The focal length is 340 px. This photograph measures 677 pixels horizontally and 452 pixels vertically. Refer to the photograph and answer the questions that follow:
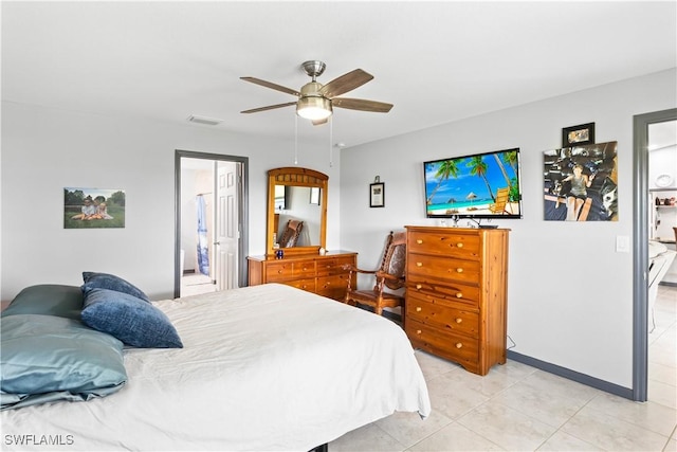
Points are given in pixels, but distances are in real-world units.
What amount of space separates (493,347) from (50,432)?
10.6 feet

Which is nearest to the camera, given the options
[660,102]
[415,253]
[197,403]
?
[197,403]

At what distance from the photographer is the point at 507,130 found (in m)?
3.42

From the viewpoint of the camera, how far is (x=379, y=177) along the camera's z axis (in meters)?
4.87

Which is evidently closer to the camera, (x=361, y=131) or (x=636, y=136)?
(x=636, y=136)

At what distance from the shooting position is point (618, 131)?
273 cm

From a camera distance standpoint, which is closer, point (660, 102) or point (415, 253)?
point (660, 102)

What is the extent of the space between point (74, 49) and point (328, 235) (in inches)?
149

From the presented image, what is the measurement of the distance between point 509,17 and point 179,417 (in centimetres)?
249

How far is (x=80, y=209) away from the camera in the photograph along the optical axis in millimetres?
3559

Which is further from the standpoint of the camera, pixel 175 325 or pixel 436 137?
pixel 436 137

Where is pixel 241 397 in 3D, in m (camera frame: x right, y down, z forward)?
(-0.43, 0.76, 1.52)

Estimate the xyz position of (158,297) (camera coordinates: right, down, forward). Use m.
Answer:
(-2.10, 0.84, 3.99)

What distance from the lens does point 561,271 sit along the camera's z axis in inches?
121

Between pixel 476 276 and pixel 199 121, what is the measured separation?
3352mm

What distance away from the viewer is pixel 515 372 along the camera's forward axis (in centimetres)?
318

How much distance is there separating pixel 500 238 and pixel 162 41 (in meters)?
3.18

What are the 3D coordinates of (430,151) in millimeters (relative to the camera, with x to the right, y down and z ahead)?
(1112, -900, 4176)

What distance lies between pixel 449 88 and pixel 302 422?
106 inches

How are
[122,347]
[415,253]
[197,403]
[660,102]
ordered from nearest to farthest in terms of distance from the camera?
[197,403] < [122,347] < [660,102] < [415,253]

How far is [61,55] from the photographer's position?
2291 millimetres

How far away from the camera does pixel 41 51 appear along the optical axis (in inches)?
87.7

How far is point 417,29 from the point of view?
1.98 meters
